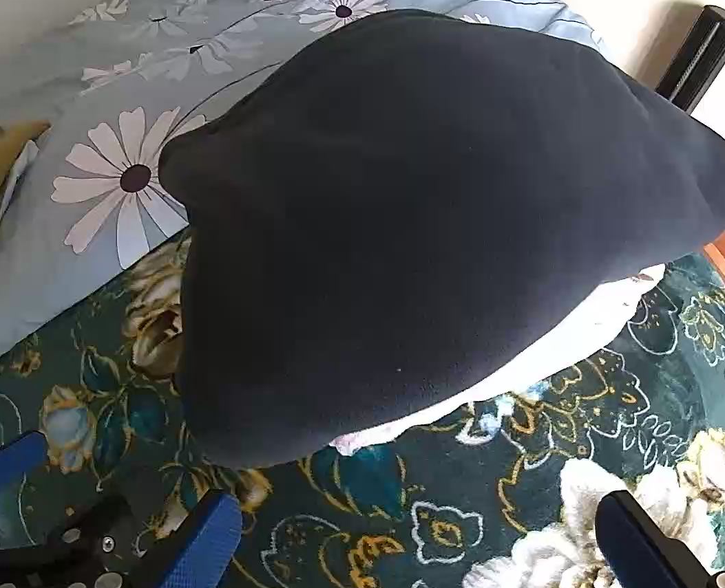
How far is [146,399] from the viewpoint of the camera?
315 millimetres

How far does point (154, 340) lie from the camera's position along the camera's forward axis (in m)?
0.341

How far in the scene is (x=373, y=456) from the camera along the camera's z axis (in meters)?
0.308

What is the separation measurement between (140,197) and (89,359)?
6.28 inches

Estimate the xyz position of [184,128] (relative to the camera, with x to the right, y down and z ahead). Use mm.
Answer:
(-192, -183, 401)

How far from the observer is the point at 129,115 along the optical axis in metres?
0.393

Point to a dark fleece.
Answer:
(418,230)

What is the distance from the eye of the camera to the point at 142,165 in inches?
14.84

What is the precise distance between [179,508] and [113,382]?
0.406ft

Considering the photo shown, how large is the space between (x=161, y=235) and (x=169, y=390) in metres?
0.153

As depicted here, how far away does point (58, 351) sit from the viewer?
32.2cm

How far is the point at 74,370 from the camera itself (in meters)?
0.318

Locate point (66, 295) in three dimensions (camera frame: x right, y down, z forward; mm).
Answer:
(-289, -13, 340)

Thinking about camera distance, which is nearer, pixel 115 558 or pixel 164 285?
pixel 115 558

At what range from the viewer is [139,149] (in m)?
0.380

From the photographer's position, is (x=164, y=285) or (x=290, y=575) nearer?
(x=290, y=575)

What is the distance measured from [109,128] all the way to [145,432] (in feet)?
1.066
